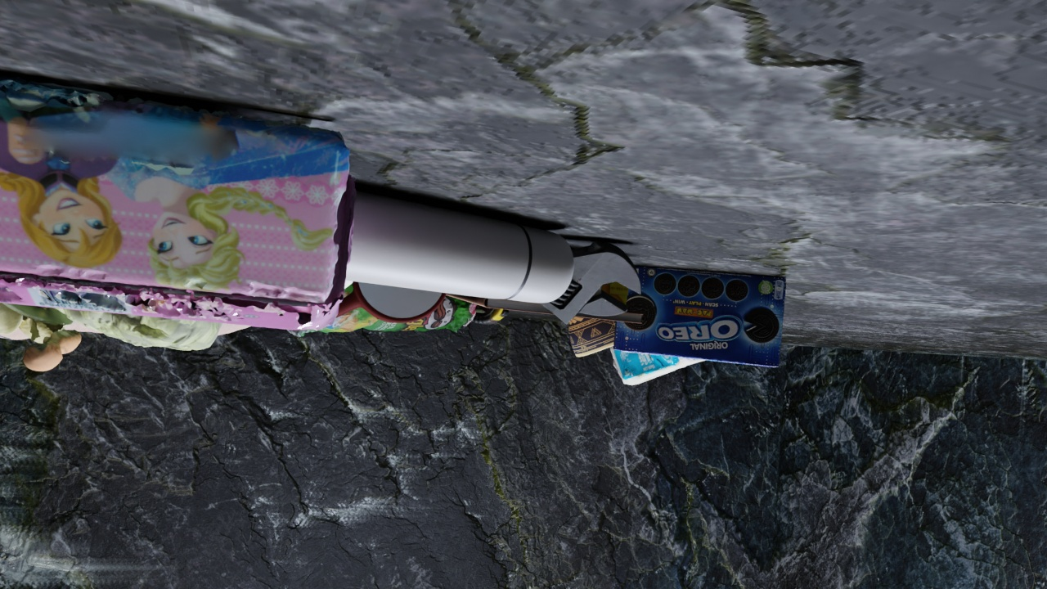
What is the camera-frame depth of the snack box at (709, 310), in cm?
69.5
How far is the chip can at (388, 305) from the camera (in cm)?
82.8
